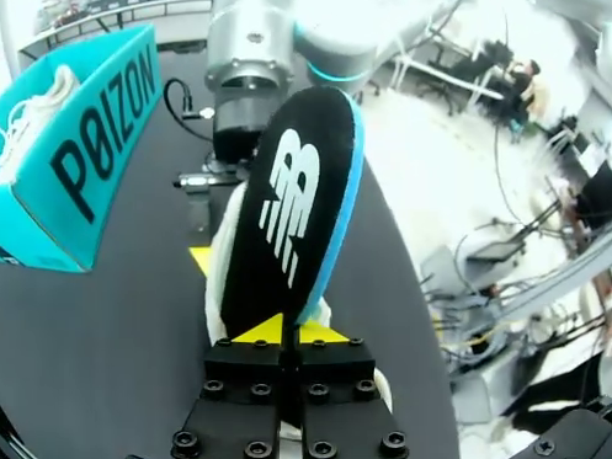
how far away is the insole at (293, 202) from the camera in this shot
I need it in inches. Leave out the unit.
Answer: 5
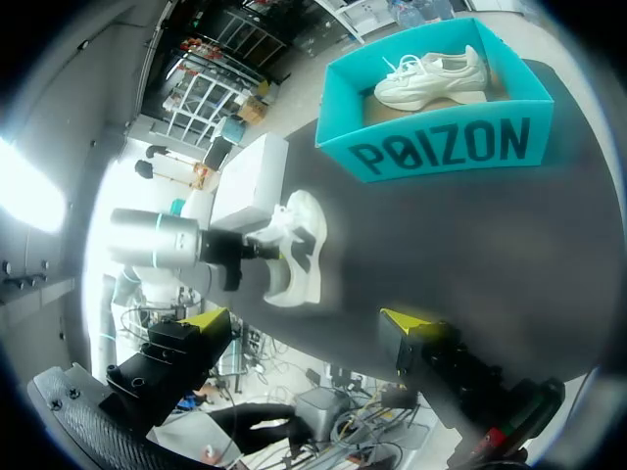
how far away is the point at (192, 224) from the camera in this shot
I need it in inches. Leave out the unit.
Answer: 13
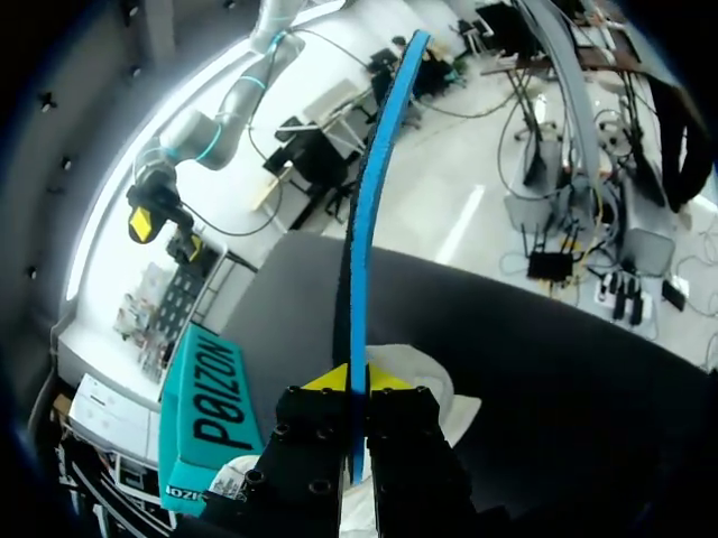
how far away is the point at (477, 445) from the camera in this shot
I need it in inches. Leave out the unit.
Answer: 6
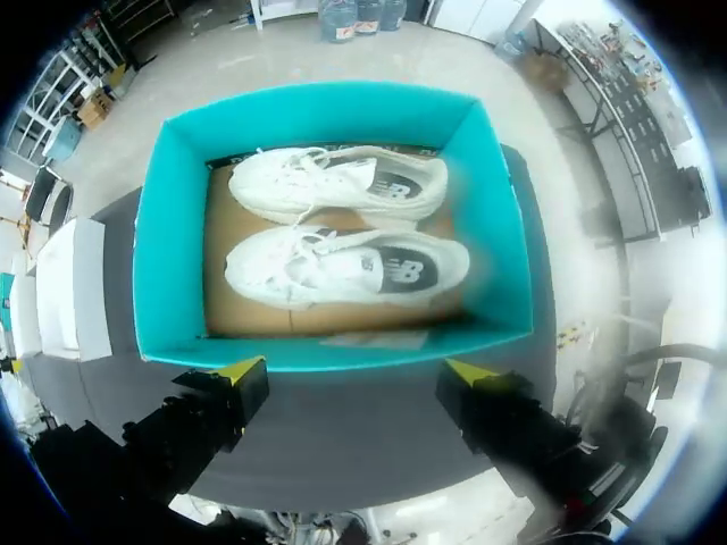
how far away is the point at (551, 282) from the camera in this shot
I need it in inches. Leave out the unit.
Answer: 14
